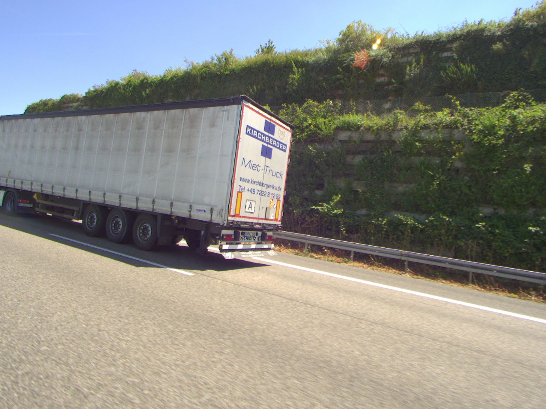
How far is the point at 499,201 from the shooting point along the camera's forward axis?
508 inches

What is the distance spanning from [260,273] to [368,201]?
9018 millimetres

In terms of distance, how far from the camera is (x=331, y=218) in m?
15.9

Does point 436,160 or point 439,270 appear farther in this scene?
point 436,160

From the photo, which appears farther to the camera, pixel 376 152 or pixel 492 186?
pixel 376 152

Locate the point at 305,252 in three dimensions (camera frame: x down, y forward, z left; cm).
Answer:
(192, 1394, -136)

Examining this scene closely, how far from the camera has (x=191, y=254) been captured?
998cm

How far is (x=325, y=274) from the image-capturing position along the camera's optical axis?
9866mm

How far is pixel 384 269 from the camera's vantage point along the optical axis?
43.2ft

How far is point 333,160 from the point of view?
17.2 m

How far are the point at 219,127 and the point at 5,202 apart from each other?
11.4 metres

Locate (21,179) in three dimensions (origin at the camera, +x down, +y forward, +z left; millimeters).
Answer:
(-927, 13314, 9897)

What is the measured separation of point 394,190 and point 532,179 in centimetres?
502

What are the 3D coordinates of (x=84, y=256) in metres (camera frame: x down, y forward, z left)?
(1.13, 7.66, 4.28)

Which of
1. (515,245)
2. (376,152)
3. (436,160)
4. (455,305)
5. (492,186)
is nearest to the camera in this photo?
(455,305)

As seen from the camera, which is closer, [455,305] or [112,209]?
[455,305]

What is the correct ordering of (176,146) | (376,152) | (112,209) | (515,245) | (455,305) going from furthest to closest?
(376,152)
(515,245)
(112,209)
(176,146)
(455,305)

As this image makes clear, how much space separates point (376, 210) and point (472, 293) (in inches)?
250

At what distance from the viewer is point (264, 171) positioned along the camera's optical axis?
752 cm

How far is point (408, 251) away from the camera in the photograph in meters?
14.1

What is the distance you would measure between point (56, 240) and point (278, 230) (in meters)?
6.21

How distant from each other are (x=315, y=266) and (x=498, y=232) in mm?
7185

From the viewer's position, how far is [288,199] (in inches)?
338
